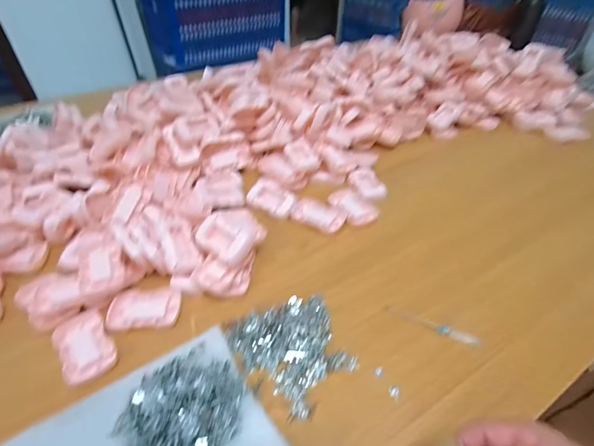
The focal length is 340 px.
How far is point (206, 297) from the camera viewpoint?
46.3cm

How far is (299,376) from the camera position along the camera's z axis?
389 mm

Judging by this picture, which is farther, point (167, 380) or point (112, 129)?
point (112, 129)

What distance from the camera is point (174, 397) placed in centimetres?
34.7

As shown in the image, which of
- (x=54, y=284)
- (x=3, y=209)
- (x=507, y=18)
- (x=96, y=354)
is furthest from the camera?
(x=507, y=18)

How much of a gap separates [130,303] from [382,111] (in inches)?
25.63

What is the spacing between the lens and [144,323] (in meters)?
0.433

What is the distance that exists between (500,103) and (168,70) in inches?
92.85

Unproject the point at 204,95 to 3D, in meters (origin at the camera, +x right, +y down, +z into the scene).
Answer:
(-0.196, -0.272, 0.726)

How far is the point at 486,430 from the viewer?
0.897 ft

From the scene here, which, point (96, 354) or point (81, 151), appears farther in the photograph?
point (81, 151)

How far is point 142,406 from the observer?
1.127ft

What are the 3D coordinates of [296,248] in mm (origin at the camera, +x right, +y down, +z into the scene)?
(0, 41, 542)

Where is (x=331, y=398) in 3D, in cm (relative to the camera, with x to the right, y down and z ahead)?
(3.8, 19.4, 38.0)

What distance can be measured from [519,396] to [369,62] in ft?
2.551

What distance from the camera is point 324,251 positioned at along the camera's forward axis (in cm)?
53.8

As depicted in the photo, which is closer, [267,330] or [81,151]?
[267,330]

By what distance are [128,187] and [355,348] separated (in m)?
0.435

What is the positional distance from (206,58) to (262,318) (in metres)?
2.523

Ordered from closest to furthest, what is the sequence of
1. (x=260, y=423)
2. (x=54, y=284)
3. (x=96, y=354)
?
(x=260, y=423), (x=96, y=354), (x=54, y=284)

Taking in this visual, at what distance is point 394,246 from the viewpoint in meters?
0.527

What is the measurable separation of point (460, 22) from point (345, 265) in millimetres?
1241

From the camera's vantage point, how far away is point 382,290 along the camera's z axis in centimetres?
48.0
